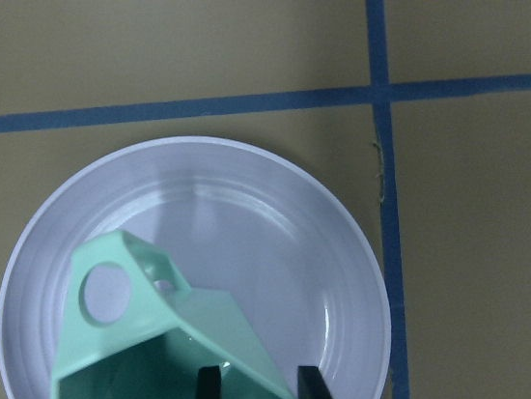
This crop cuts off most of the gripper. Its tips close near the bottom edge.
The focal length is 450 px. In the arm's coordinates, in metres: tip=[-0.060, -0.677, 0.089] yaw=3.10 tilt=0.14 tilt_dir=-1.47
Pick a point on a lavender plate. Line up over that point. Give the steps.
Lavender plate: pixel (300, 233)
Spot straight below the gripper: (258, 388)
Error right in the image ≈ 0.027 m
Error up in the image ≈ 0.059 m
Image right, in the arm's axes = (cos(yaw), sin(yaw)) = (cos(3.10), sin(3.10)) = (-0.999, 0.042)
Image up, in the arm's axes = (-sin(yaw), cos(yaw)) = (-0.042, -0.999)
Move = error right × image right + error up × image up = 0.027 × (-0.999, 0.042) + 0.059 × (-0.042, -0.999) = (-0.029, -0.058) m
Goal = tip + move = (-0.060, -0.677) + (-0.029, -0.058) = (-0.089, -0.735) m
Length of the move = √((-0.029)² + (-0.058)²) = 0.065 m
Lined up before the move (within 0.02 m)? 0.065 ≥ 0.02, so no
